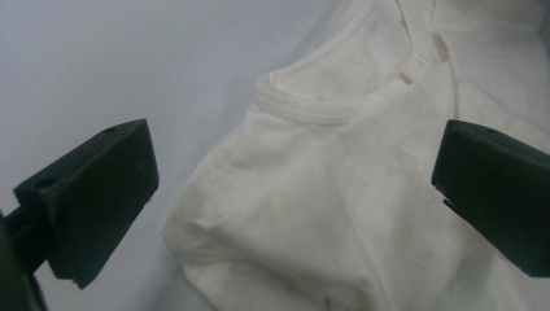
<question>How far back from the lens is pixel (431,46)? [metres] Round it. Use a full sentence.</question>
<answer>The range from the camera to pixel (431,46) is 0.16 m.</answer>
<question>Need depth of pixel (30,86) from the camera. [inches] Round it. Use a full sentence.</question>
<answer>In camera coordinates, pixel (30,86) has a depth of 6 in.</answer>
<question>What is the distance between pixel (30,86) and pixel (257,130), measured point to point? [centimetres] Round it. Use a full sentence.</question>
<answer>From pixel (30,86) to pixel (257,130) it is 13 cm.</answer>
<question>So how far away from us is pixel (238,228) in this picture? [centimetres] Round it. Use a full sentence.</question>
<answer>Looking through the camera, pixel (238,228) is about 13 cm away.</answer>
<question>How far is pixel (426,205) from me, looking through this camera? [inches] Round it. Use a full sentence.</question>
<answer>The range from the camera to pixel (426,205) is 5 in.</answer>
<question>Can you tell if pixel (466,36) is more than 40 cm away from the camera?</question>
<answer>no</answer>
